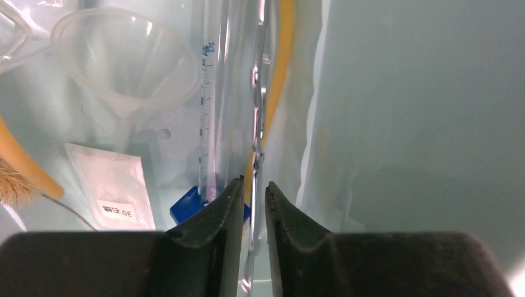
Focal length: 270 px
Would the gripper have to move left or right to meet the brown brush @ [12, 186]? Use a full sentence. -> With respect to the fingers, the brown brush @ [12, 186] is located on the left.
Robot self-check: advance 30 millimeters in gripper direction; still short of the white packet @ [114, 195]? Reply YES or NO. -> NO.
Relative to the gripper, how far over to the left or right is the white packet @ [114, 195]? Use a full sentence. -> The left/right gap between the gripper fingers and the white packet @ [114, 195] measures 0.102 meters left.
